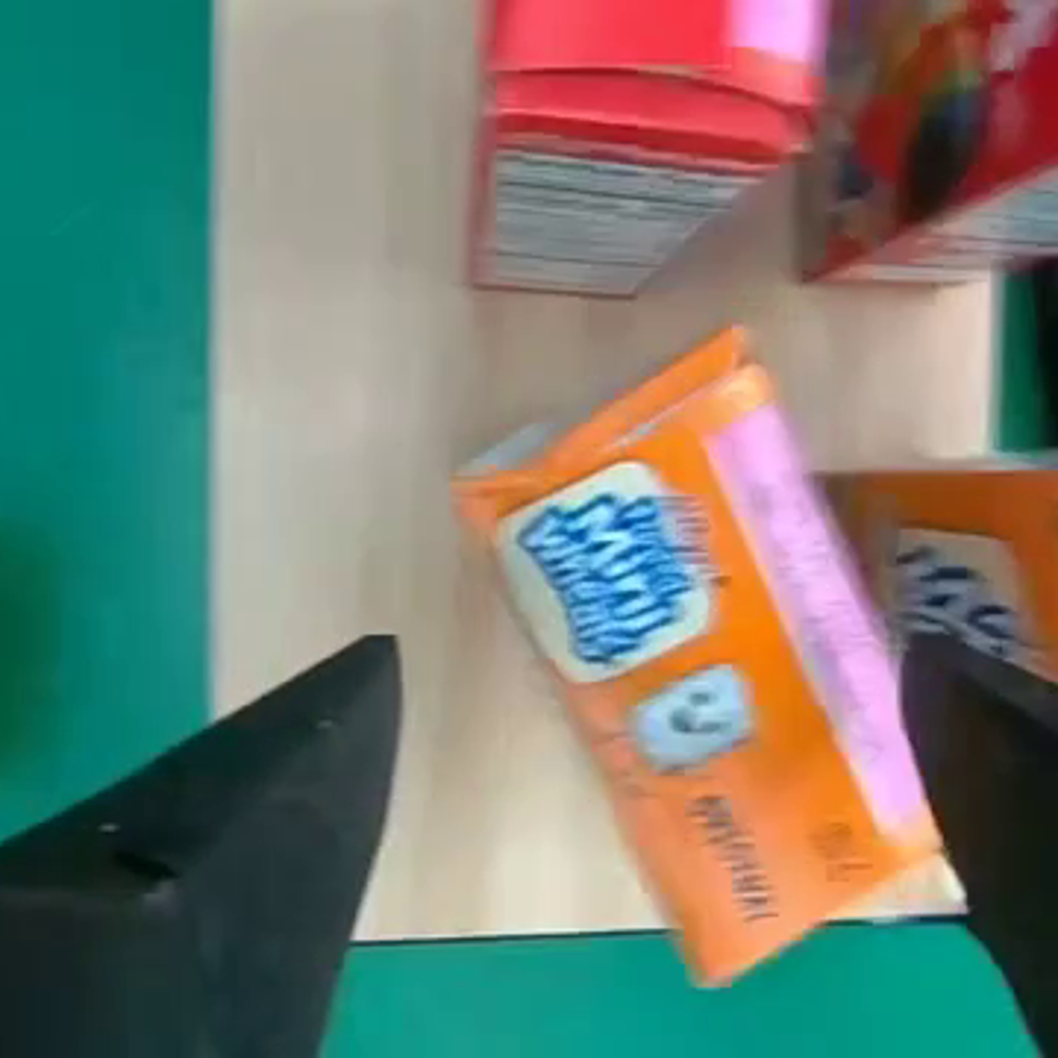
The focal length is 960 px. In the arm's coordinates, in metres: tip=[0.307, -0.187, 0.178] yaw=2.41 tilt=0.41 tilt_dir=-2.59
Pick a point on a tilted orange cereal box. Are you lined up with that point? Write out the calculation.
Tilted orange cereal box: at (697, 662)
Where the gripper would land: (667, 681)
Gap right in the image ~ 0.003 m
Gap up in the image ~ 0.003 m
Image right, in the arm's axes = (cos(yaw), sin(yaw)) = (cos(2.41), sin(2.41)) = (-0.744, 0.668)
Image up, in the arm's axes = (-sin(yaw), cos(yaw)) = (-0.668, -0.744)
Move = gap right * image right + gap up * image up = 0.003 * (-0.744, 0.668) + 0.003 * (-0.668, -0.744) = (-0.004, 0.000) m
New position = tip + move = (0.307, -0.187) + (-0.004, 0.000) = (0.303, -0.187) m
Distance to move = sqrt((-0.004)**2 + 0.000**2) = 0.004 m
Lined up (within 0.02 m)? 0.004 < 0.02, so yes
